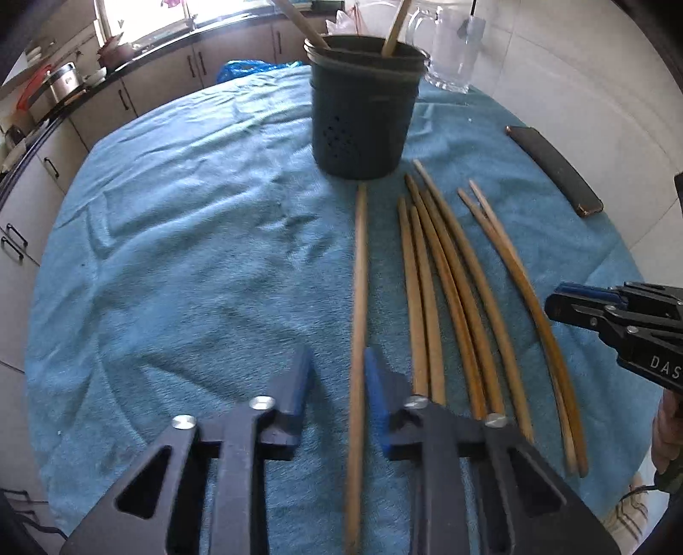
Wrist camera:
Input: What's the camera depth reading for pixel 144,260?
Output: about 154 mm
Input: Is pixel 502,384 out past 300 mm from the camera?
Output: no
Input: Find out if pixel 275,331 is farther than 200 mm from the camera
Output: no
